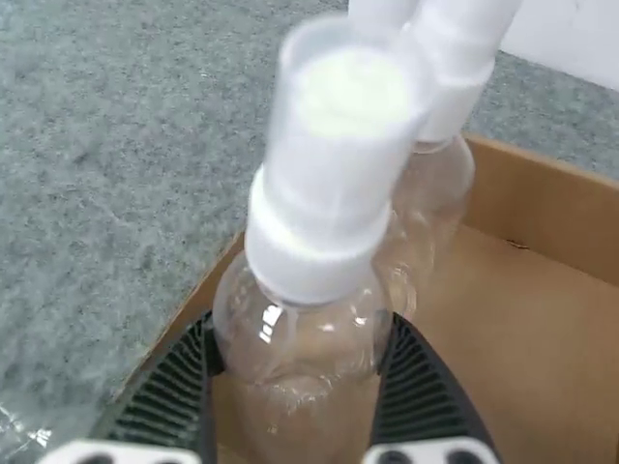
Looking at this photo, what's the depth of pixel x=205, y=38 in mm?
401
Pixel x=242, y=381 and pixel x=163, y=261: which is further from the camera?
pixel x=163, y=261
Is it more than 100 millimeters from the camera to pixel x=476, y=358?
yep
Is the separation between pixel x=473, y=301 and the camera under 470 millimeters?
yep
